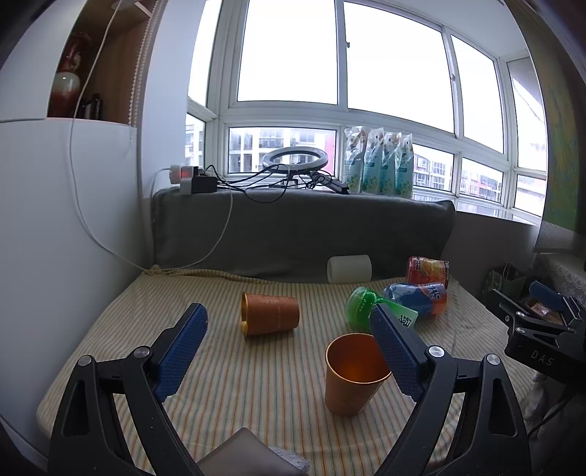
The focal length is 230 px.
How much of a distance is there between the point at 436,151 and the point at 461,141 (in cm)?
24.9

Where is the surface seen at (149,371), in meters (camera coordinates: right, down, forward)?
(-0.052, 0.048, 0.062)

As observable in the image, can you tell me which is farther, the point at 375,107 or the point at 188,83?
the point at 375,107

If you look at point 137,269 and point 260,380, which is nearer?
point 260,380

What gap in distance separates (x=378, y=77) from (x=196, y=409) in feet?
5.524

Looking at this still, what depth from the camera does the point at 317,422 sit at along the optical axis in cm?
19.5

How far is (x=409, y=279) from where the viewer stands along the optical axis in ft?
1.417

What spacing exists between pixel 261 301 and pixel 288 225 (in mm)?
245

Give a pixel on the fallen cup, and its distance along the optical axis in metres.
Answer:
[269,313], 0.324 metres

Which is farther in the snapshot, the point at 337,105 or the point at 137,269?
the point at 337,105

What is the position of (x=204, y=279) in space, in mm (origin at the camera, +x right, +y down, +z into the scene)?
(-203, 85, 512)

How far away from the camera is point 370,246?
21.94 inches

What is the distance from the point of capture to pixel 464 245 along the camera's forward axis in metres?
0.567

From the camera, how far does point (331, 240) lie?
54.9 centimetres

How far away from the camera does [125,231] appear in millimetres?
469

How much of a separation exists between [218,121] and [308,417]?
53.50 inches

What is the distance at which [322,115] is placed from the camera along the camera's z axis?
1140 mm

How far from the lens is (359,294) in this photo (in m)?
0.357
